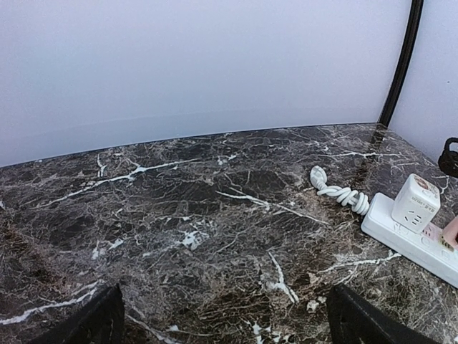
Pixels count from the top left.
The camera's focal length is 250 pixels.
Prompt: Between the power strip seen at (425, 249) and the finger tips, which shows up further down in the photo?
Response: the finger tips

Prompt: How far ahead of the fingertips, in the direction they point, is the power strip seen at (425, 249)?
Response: approximately 0.122 meters

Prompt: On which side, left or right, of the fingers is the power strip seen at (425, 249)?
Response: right

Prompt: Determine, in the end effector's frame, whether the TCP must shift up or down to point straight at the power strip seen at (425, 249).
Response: down

